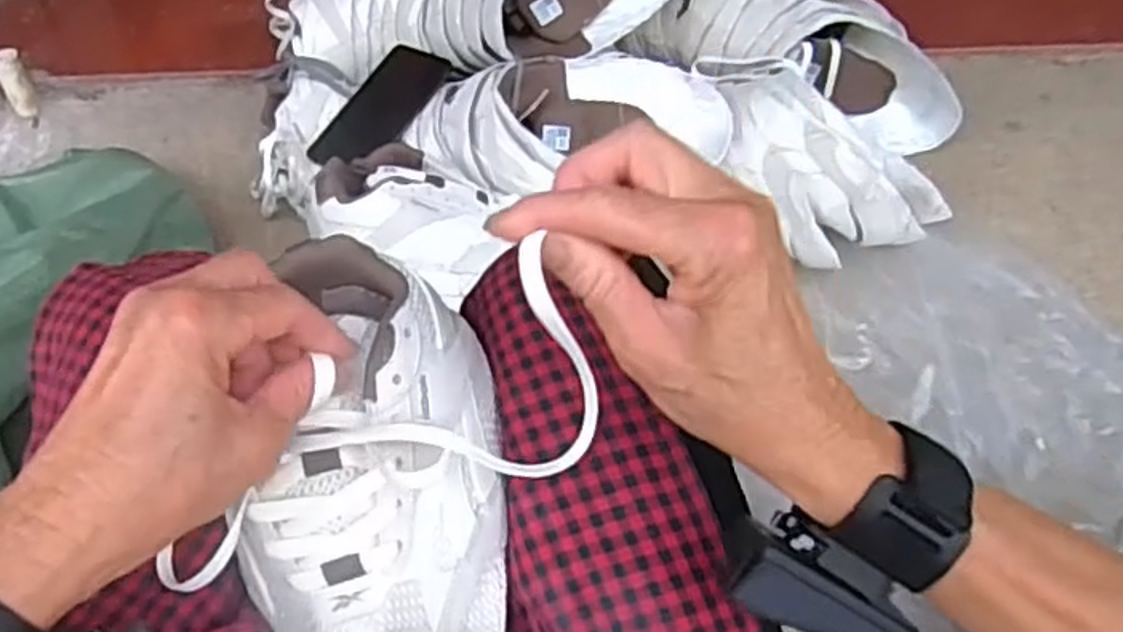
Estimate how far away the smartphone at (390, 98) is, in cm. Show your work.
Edge pixels: (421, 50), (319, 165)
Actual size across the line of sight ≈ 15.5 cm
Apparent size = √((421 − 319)² + (165 − 50)²) = 154 px
Focal length ≈ 930 px
Depth = focal length × actual size ÷ apparent size = 930 × 15.5 ÷ 154 = 93.6 cm
